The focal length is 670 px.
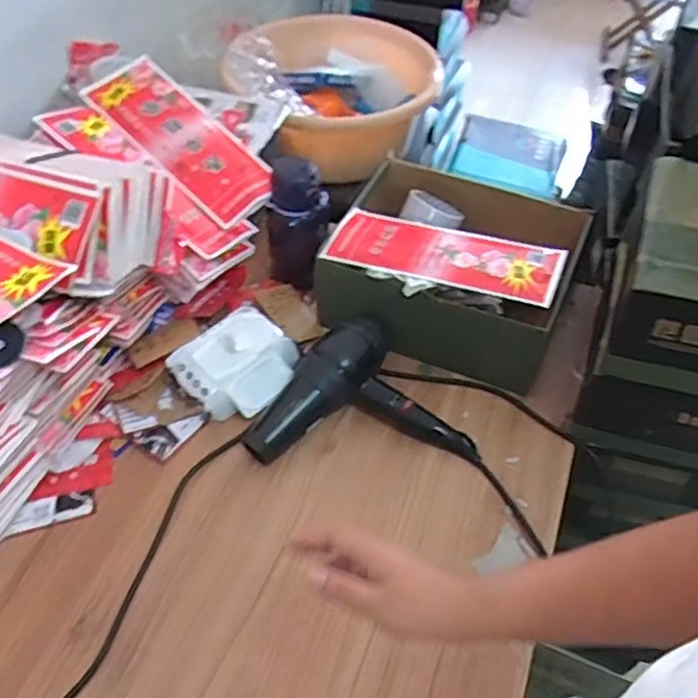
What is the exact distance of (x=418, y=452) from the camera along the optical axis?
85.3cm

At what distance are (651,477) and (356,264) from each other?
0.480 m

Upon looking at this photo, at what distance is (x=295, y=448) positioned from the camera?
0.829 meters

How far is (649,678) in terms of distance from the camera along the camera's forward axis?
0.275 metres

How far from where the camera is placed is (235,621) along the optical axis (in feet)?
2.327

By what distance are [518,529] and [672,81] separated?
66.1 cm

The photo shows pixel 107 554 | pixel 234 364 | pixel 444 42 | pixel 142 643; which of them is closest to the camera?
pixel 142 643

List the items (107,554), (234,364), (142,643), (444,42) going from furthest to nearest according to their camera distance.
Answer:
(444,42), (234,364), (107,554), (142,643)

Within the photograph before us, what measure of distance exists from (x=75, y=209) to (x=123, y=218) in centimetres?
5.5

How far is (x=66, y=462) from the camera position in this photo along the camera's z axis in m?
0.829

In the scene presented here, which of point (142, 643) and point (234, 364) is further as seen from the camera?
point (234, 364)

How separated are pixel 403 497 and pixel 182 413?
31.1 cm

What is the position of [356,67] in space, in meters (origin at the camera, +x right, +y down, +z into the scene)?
(0.018, -0.576, 1.435)

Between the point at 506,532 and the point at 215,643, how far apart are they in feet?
1.155

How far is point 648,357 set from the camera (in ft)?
2.328

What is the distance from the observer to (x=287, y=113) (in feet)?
3.797

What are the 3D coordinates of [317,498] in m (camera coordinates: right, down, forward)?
(-0.039, 0.183, 0.804)

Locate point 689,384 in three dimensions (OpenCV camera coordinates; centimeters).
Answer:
(37.2, 4.0, 71.9)

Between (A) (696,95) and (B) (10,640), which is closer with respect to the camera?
(B) (10,640)

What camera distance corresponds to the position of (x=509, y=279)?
0.839 metres

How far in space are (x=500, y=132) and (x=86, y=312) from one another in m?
1.514

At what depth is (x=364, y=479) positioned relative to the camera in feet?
2.738
